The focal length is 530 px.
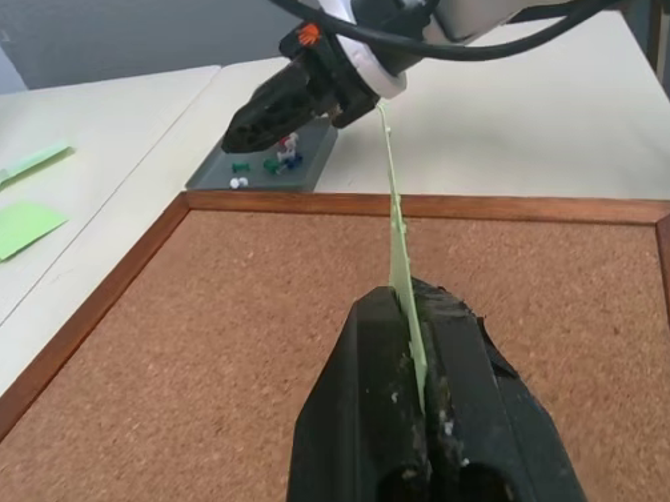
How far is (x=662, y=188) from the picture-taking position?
0.891 ft

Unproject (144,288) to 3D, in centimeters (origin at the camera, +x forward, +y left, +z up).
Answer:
(28.9, 10.3, -2.1)

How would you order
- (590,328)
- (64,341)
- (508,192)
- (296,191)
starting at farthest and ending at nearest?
(296,191), (508,192), (64,341), (590,328)

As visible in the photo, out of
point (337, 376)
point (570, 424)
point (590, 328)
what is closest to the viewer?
point (337, 376)

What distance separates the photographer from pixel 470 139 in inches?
13.88

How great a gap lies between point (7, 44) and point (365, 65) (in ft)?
2.877

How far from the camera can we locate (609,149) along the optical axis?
31.1cm

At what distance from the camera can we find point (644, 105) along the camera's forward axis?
13.55 inches

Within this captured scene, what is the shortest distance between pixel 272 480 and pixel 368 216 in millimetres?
151

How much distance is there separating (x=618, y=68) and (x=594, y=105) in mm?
64

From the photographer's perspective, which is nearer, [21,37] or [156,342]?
[156,342]

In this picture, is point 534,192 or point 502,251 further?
point 534,192

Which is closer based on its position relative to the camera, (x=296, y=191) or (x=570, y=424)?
(x=570, y=424)

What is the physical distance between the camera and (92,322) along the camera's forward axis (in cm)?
27.5

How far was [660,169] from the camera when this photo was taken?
285 millimetres

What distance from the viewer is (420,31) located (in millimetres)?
264

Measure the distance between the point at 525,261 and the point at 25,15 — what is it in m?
0.928

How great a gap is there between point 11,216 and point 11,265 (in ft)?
0.250

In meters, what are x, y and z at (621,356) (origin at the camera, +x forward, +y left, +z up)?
(0.193, -0.108, -0.040)

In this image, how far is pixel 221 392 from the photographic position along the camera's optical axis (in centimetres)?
22.0

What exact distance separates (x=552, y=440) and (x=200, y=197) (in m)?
0.313

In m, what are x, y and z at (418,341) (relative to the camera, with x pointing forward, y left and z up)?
(0.072, -0.011, -0.012)

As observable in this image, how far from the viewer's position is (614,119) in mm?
338
